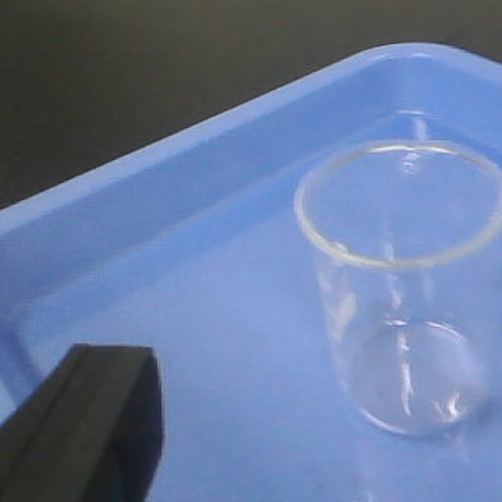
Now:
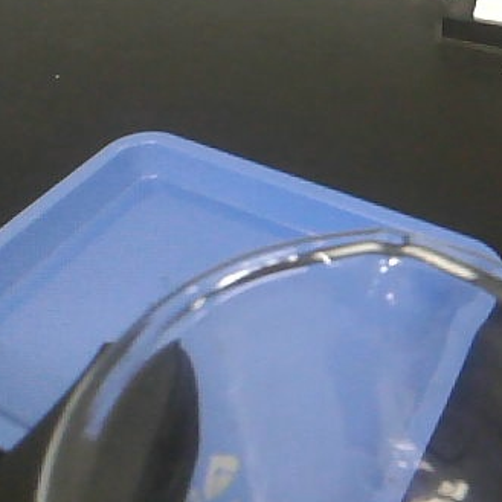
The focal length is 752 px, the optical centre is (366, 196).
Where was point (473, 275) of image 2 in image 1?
moved
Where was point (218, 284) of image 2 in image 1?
moved
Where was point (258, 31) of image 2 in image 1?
out of view
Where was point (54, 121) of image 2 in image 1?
[300, 38]
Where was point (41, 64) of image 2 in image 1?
out of view
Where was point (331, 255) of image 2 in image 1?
moved
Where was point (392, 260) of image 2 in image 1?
moved
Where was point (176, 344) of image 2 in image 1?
moved
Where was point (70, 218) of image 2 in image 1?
[288, 147]
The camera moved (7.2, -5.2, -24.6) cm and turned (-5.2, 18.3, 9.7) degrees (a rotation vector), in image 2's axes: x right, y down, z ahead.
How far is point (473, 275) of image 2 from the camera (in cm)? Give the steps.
Same point in image 1: it moved, so can't triangulate
Estimated depth ≈ 10.9 cm
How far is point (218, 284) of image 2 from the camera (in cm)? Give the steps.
Same point in image 1: it moved, so can't triangulate
Estimated depth ≈ 11.1 cm
